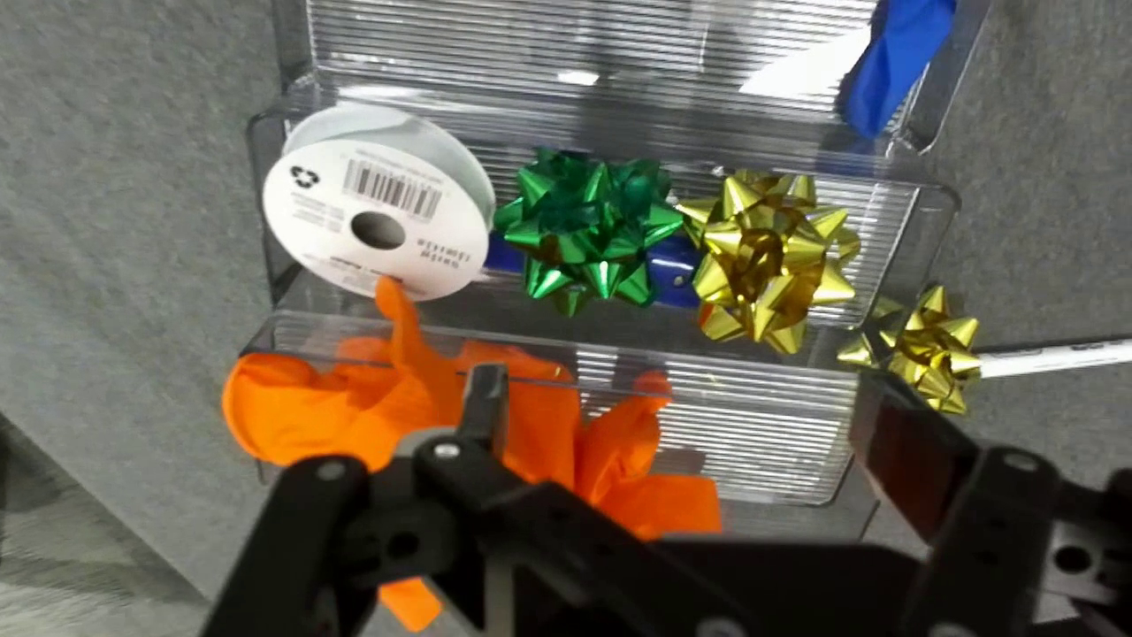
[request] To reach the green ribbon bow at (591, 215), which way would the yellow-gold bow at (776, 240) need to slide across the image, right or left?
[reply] Left
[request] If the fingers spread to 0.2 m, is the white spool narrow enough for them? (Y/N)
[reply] Y
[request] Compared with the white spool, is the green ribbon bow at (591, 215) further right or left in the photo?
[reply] Right
